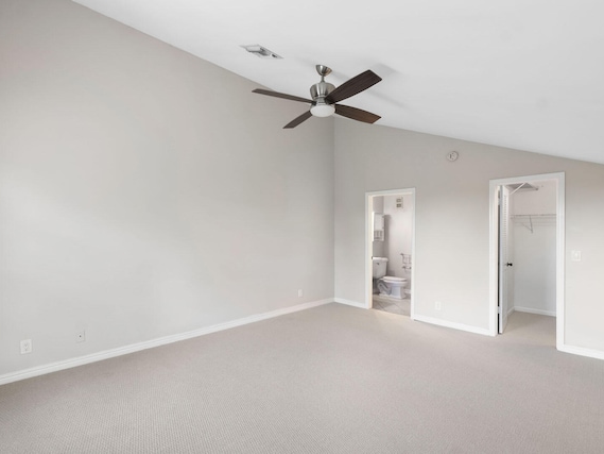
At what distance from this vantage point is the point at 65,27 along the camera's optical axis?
3.15 metres

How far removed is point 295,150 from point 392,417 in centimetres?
394

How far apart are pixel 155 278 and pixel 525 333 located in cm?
463

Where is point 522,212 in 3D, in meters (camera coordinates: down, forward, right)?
(-0.24, 5.52, 3.58)

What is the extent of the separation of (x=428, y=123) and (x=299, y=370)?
297 centimetres

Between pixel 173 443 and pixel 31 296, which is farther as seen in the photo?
pixel 31 296

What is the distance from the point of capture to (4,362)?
2.88 metres

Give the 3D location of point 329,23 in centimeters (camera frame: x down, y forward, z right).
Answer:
(-121, 200, 16)

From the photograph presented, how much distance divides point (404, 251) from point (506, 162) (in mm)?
3164

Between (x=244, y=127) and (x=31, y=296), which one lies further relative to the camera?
(x=244, y=127)

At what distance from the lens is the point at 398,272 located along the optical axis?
23.2 feet

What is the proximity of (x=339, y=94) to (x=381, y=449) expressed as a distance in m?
2.49

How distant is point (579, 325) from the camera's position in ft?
12.0

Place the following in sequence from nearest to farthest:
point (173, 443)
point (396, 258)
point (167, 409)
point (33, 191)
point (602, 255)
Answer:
point (173, 443) < point (167, 409) < point (33, 191) < point (602, 255) < point (396, 258)

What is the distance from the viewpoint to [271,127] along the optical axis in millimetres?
4959

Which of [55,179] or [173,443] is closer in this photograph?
[173,443]

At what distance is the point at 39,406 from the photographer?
99.5 inches

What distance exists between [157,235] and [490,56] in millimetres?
3469

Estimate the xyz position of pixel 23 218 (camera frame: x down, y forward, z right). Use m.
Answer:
(-0.08, 2.94, -2.49)

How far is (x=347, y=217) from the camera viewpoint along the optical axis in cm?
580

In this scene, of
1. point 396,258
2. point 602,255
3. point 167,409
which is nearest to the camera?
point 167,409

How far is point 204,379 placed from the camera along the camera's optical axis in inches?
119

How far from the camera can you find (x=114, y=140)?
348 cm
